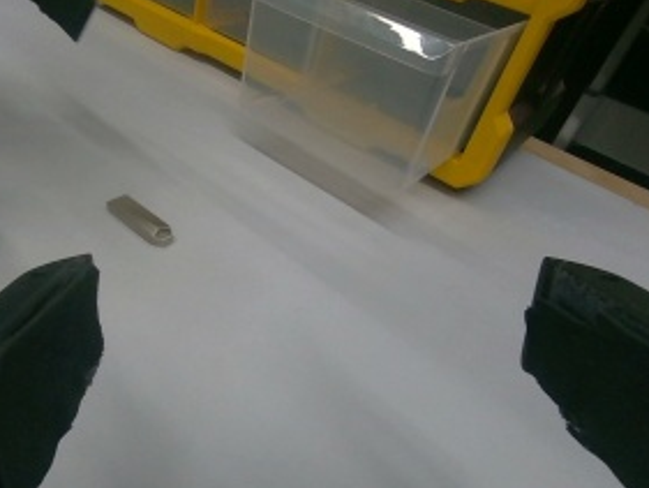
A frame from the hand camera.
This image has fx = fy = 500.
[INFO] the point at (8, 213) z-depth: 21.1 centimetres.
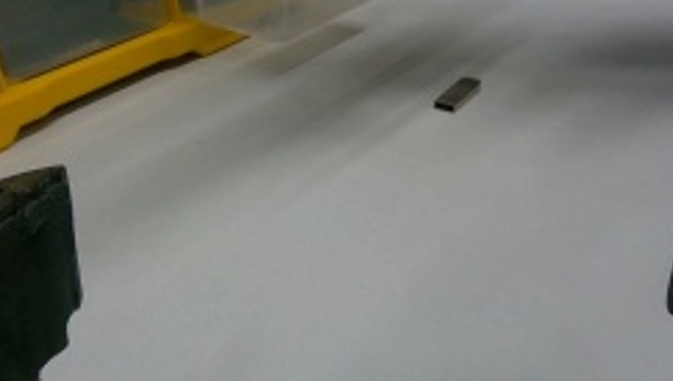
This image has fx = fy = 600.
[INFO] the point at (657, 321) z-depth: 19.2 centimetres.
